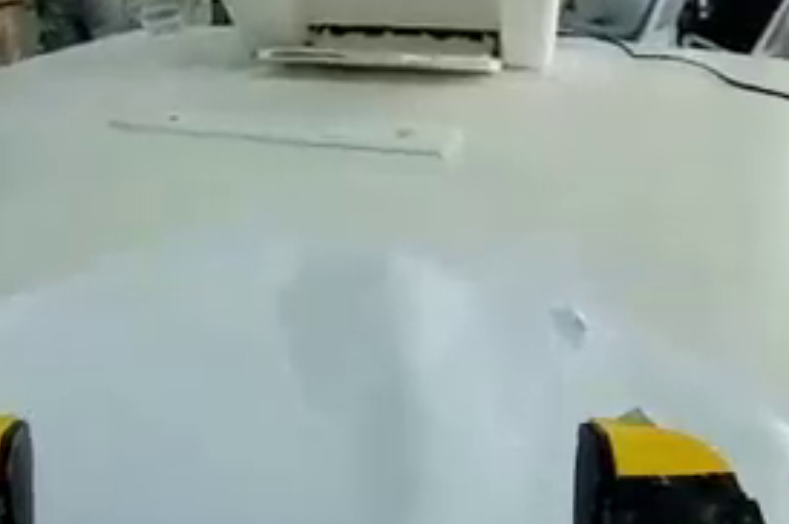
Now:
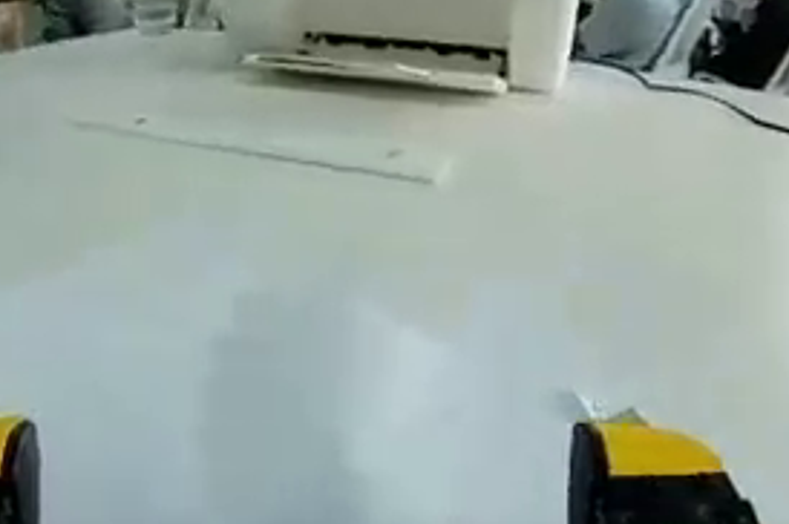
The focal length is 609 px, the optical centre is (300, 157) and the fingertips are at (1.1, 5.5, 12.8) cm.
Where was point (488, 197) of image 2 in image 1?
[490, 175]
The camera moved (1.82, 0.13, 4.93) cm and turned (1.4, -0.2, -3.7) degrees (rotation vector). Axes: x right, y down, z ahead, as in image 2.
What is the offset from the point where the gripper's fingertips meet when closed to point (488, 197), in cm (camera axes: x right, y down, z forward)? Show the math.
Match in image 1: (490, 175)
Lens distortion: small
Corrected for the turn = (490, 175) rotated by (-1.4, 0.2, 3.7) degrees = (491, 202)
Parallax in y = 202 - 197 = 5 px, too small to triangulate
Depth by eye ≈ 32.3 cm
Right of the camera ≈ 10.3 cm
Down from the camera ≈ 2.2 cm
Offset = (right, down, depth) - fingertips = (10.3, 2.2, 32.3) - (1.1, 5.5, 12.8) = (9.2, -3.3, 19.5) cm
If I closed now, would that point be between the fingertips? no
